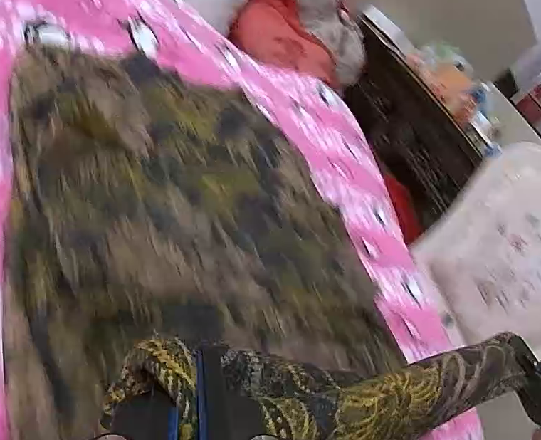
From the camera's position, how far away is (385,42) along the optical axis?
1.522 m

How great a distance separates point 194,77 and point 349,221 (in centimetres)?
30.3

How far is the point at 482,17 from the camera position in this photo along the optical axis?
5.843ft

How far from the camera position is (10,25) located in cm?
29.5

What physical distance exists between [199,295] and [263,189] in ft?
0.600

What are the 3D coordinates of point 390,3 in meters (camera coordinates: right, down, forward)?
(0.520, -0.872, 1.600)

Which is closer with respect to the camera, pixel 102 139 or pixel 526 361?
pixel 102 139

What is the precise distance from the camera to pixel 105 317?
226mm

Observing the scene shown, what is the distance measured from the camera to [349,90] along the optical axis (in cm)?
157.9

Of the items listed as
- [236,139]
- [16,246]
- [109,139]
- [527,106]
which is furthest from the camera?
[527,106]

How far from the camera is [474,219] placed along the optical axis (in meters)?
0.890

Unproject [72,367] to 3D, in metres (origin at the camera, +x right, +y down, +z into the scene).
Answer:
(-0.095, 0.072, 0.190)

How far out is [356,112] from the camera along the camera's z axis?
1.559 metres

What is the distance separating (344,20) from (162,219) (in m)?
1.214

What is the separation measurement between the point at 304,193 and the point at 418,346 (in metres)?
0.265

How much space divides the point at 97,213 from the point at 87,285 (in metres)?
0.057

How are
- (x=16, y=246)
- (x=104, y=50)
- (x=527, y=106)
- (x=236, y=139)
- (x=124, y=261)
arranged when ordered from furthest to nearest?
(x=527, y=106), (x=236, y=139), (x=104, y=50), (x=124, y=261), (x=16, y=246)

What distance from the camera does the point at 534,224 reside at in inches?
32.10

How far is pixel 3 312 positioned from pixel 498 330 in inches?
36.12

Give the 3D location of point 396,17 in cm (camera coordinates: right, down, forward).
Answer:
(55.5, -84.0, 166.0)

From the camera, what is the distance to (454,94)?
158.4 cm

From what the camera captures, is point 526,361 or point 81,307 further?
point 526,361
